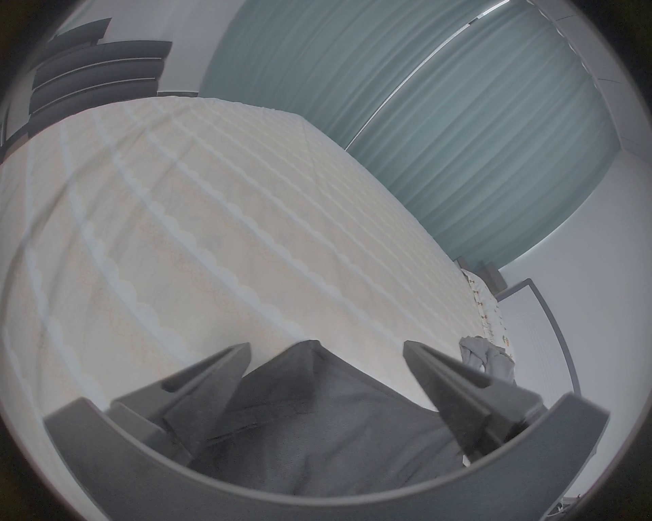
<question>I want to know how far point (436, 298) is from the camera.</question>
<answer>0.462 m</answer>
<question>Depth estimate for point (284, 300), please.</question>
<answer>0.183 m</answer>
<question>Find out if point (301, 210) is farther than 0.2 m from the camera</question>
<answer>yep</answer>
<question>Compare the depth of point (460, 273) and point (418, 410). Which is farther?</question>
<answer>point (460, 273)</answer>
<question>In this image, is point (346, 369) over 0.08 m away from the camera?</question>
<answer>yep</answer>
